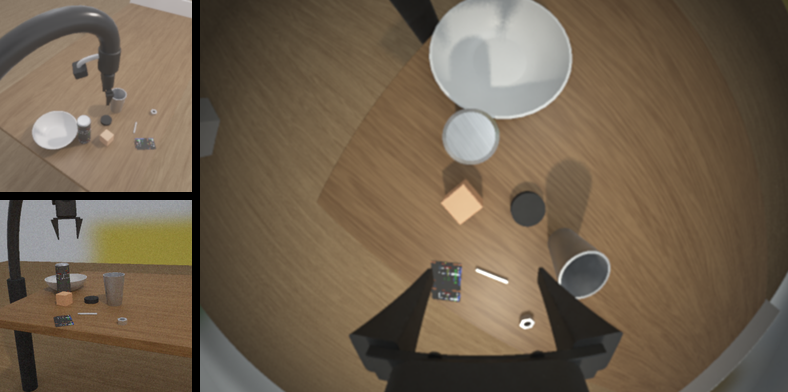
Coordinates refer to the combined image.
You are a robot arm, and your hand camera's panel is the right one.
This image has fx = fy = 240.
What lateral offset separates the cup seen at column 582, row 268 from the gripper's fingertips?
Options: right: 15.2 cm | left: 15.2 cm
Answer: right: 15.2 cm
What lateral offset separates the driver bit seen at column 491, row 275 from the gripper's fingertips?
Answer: Right: 1.2 cm
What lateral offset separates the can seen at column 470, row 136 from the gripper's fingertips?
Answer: Left: 1.3 cm
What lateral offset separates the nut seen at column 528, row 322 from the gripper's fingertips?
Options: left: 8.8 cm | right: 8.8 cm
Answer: right: 8.8 cm
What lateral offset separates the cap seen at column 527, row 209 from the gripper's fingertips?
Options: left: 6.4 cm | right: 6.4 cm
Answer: right: 6.4 cm
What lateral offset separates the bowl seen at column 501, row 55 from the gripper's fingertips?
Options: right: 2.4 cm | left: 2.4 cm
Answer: right: 2.4 cm
